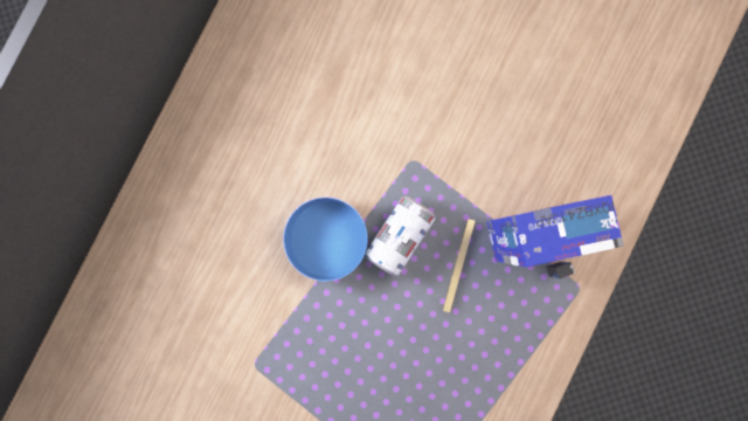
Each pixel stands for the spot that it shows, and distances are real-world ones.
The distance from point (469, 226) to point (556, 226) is 22.3 cm.
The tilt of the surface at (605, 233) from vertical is 90 degrees.
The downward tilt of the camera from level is 87 degrees.
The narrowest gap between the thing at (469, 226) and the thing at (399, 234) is 5.9 cm.
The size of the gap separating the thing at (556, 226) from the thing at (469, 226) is 2.1 cm.
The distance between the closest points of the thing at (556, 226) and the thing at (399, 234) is 9.1 cm.
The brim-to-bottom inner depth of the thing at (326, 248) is 6.0 cm.
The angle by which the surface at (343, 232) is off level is 0 degrees.
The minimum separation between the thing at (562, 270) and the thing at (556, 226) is 2.3 cm.
